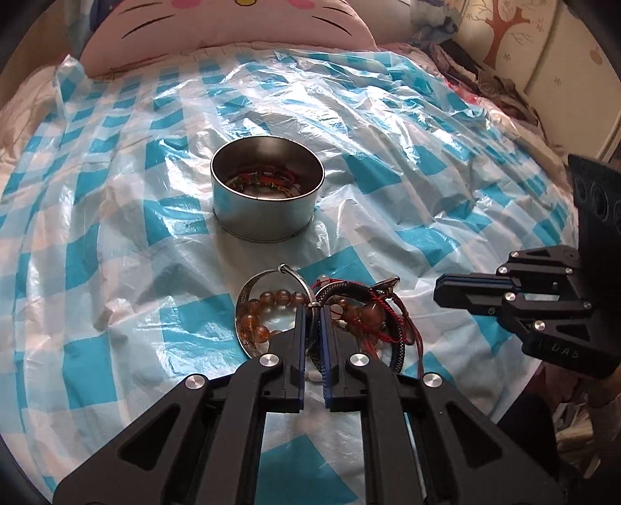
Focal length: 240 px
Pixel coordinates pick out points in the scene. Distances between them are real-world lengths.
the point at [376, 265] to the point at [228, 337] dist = 13 cm
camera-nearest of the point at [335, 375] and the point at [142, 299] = the point at [335, 375]
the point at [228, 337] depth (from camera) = 14 cm
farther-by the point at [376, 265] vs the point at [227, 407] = 15 cm
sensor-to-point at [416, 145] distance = 31 cm
